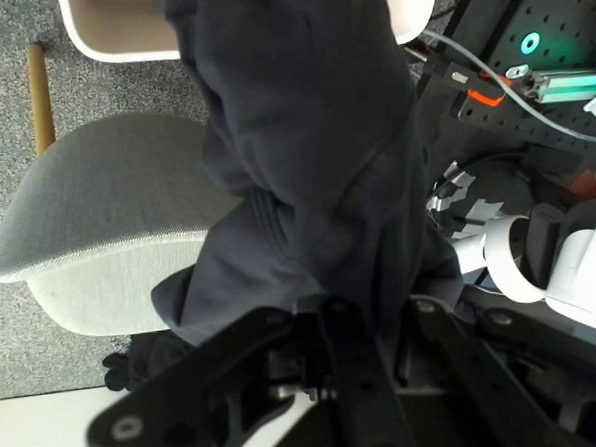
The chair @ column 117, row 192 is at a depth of 0.520 metres.
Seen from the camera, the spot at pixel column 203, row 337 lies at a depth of 0.178 metres.
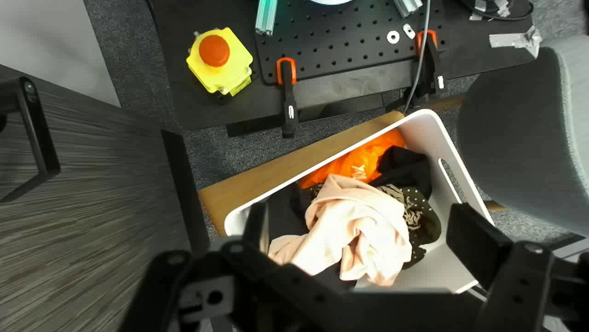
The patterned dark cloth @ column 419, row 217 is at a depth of 0.618 metres.
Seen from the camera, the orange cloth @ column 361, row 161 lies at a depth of 0.621 metres.
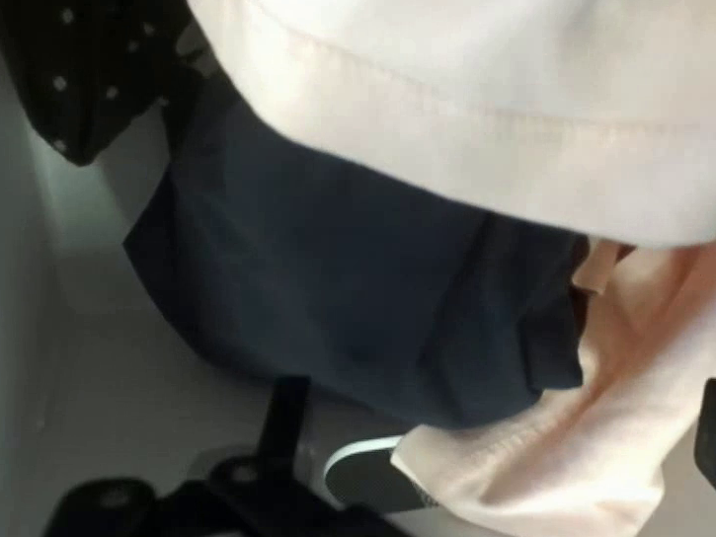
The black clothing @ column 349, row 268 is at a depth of 0.155 metres.
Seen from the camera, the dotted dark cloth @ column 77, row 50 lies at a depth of 0.214 metres.
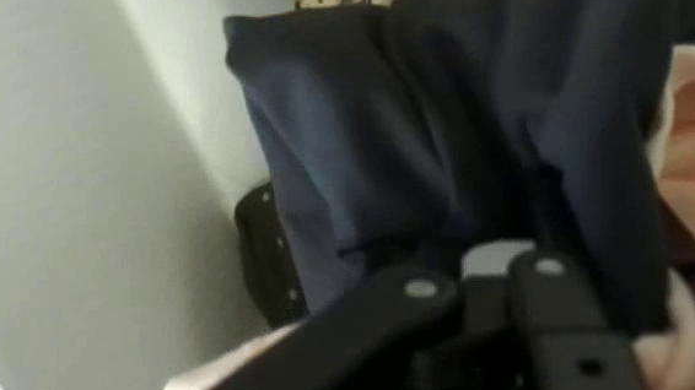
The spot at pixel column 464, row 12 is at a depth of 0.150 metres.
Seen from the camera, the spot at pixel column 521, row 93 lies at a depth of 0.142 metres.
